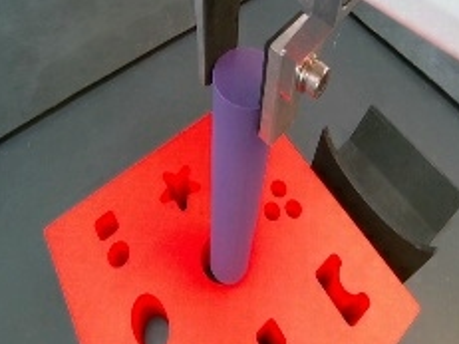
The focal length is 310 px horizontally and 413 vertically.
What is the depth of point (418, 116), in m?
0.402
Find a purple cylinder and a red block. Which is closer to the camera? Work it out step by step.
Purple cylinder: at (239, 154), depth ≈ 15.4 cm
Red block: at (316, 313), depth ≈ 24.5 cm
Depths: 15.4 < 24.5
Closer: purple cylinder
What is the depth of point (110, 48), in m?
0.415
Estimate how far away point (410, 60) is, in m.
0.440
